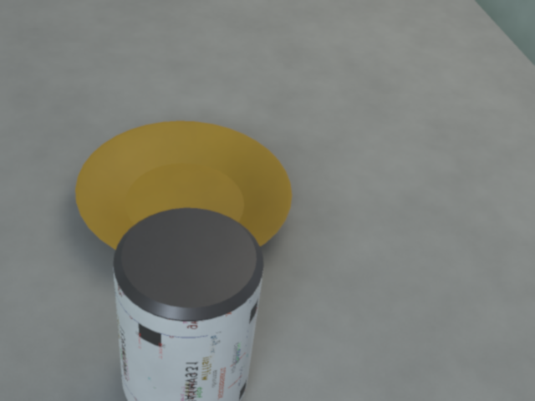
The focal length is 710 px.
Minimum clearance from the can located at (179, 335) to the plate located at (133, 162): 3.4 centimeters
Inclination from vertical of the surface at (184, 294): 90 degrees
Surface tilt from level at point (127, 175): 27 degrees
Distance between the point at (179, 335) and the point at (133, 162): 24.1 centimeters
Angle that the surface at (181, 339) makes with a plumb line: 0 degrees
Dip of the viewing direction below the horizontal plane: 43 degrees
